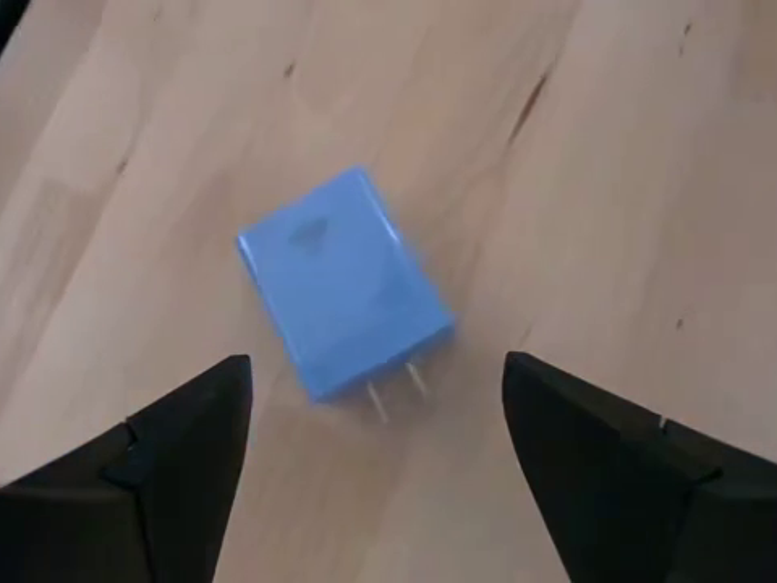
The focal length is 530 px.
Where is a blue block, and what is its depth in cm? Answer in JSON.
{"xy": [358, 310], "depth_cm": 14.4}
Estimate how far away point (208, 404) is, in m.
0.081
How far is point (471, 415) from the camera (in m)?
0.157
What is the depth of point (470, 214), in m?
0.171
